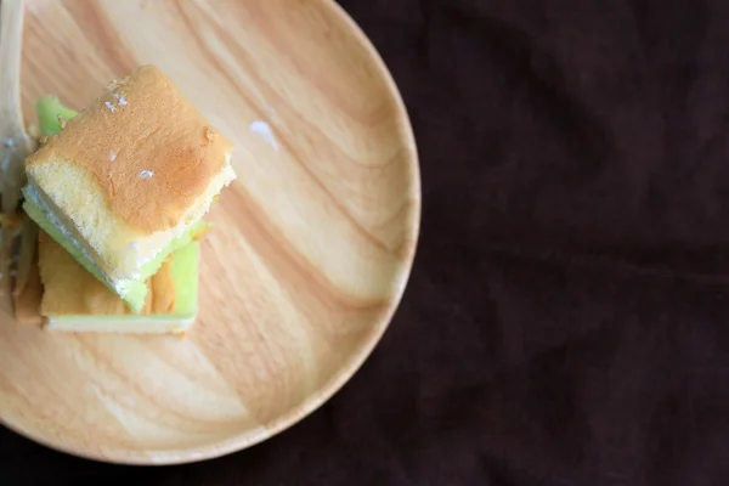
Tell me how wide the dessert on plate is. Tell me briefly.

That'd be about 6.1 cm.

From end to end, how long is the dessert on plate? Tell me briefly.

My estimate is 9.0 cm.

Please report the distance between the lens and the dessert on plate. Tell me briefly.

I'd say 38.0 cm.

